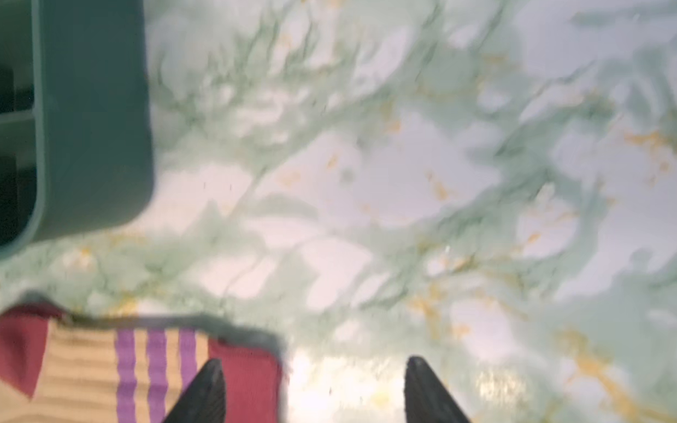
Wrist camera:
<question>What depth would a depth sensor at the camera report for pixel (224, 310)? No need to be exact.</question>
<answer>About 9 inches</answer>
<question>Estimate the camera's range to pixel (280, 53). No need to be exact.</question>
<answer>About 8 inches</answer>
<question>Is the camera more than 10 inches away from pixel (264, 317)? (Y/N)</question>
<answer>N</answer>
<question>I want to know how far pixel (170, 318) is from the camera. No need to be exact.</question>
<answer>About 9 inches</answer>
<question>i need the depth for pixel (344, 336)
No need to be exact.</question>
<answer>About 8 inches</answer>
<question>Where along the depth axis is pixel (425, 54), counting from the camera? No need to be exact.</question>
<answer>About 8 inches</answer>
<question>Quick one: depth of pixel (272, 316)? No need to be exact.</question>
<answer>About 9 inches</answer>
